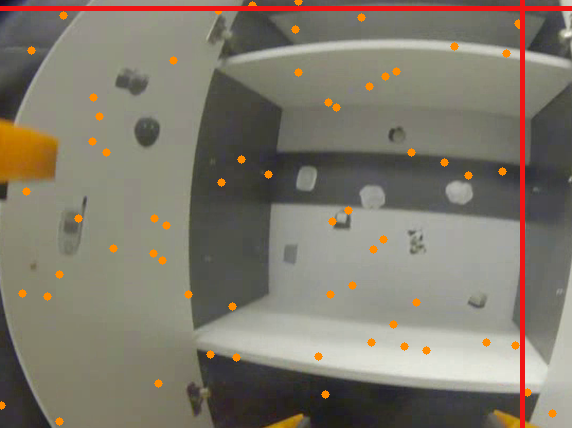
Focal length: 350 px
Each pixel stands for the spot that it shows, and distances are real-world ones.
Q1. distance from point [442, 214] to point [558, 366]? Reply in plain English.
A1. Measured in 3D, the distance from point [442, 214] to point [558, 366] is 38.1 centimetres.

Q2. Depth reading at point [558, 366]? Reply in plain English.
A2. Point [558, 366] lies at roughly 24.7 centimetres from the camera.

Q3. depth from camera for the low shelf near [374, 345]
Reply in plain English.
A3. The low shelf near [374, 345] has a depth from the camera of 44.3 centimetres.

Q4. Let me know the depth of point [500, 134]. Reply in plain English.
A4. Point [500, 134] sits 54.2 centimetres from the camera.

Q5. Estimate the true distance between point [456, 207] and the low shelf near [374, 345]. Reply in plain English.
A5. The segment joining point [456, 207] and the low shelf near [374, 345] has a length of 32.7 centimetres.

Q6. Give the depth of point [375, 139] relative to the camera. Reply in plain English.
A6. Point [375, 139] has a depth from the camera of 63.7 centimetres.

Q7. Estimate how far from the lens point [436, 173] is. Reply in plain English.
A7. Point [436, 173] has a depth from the camera of 58.7 centimetres.

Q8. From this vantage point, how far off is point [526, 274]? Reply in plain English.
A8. The camera depth at point [526, 274] is 47.0 centimetres.

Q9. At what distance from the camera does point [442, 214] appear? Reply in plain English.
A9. Point [442, 214] lies at roughly 57.9 centimetres from the camera.

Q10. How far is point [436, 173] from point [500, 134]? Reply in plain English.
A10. A string stretched from point [436, 173] to point [500, 134] would measure 15.6 centimetres.

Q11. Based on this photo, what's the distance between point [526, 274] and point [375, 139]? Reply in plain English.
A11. The Euclidean distance from point [526, 274] to point [375, 139] measures 40.3 centimetres.

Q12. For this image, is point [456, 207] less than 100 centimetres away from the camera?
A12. yep

